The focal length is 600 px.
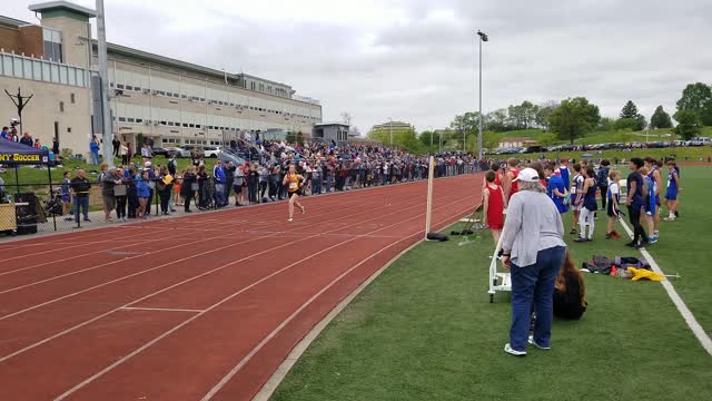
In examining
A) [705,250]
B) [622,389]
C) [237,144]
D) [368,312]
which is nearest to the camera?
[622,389]

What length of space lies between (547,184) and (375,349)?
356 inches

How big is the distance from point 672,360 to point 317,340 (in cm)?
327

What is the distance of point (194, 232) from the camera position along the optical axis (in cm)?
1548

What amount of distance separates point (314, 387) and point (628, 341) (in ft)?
10.3

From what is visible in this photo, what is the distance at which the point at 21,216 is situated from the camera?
15961 mm

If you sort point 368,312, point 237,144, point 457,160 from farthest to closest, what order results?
point 457,160 > point 237,144 > point 368,312

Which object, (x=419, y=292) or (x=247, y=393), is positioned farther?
(x=419, y=292)

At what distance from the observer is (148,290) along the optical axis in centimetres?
869

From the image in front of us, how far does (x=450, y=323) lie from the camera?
657 centimetres

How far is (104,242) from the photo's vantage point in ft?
45.6

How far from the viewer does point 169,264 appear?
1073 centimetres

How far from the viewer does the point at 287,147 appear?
140ft

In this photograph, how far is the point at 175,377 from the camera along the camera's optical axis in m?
5.24

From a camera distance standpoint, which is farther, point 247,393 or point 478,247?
point 478,247

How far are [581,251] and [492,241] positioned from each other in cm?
202

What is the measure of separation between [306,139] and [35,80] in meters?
23.0

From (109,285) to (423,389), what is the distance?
6.09m

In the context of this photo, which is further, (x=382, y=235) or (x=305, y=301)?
(x=382, y=235)

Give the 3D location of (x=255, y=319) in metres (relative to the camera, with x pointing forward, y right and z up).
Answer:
(7.09, -1.19, -1.40)

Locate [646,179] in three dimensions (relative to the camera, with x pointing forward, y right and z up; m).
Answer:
(11.82, 5.74, 0.41)

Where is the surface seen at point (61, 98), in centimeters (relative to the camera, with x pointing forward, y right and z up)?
(4641, -2279, 788)

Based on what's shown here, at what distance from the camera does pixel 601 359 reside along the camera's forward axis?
211 inches
